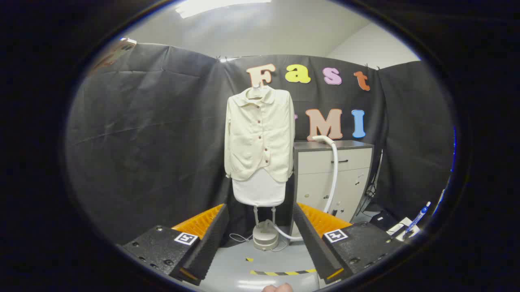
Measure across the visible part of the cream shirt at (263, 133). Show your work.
Real span ≈ 42.0 cm
Endpoints: (225, 131), (294, 135)
Apparent span = √((294 − 225)² + (135 − 131)²) = 69 px
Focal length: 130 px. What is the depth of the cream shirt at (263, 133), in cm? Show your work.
Depth = focal length × real span / apparent span = 130 × 42.0 / 69 = 79.1 cm
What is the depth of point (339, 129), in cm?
103.8
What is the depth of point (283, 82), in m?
1.01
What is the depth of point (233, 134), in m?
0.78
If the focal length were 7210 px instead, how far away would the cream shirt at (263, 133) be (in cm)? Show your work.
Depth = focal length × real span / apparent span = 7210 × 42.0 / 69 = 4388.7 cm
